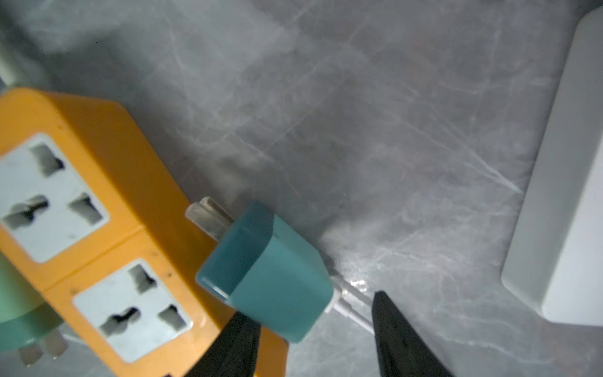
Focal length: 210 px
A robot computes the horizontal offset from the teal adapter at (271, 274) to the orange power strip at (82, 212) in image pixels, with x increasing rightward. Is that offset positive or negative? Negative.
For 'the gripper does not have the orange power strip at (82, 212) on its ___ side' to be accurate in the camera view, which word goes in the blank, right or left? Right.
